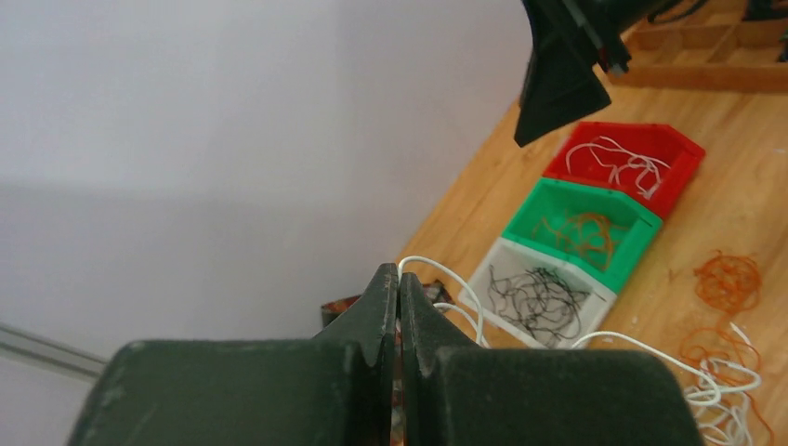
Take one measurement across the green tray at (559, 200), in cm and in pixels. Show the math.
True size ≈ 18.4 cm
Opposite edges: (528, 197), (642, 254)
Apparent size = √((642 − 528)² + (254 − 197)²) = 127 px
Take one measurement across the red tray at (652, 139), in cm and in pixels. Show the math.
True size ≈ 18.2 cm
Opposite edges: (570, 137), (688, 181)
Apparent size = √((688 − 570)² + (181 − 137)²) = 126 px
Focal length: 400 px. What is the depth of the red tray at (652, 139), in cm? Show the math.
Depth = focal length × true size / apparent size = 400 × 18.2 / 126 = 57.8 cm
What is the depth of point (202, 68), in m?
0.62
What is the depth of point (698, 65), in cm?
61.9
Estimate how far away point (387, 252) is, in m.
0.89
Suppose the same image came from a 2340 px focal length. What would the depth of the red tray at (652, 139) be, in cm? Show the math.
Depth = focal length × true size / apparent size = 2340 × 18.2 / 126 = 338.0 cm
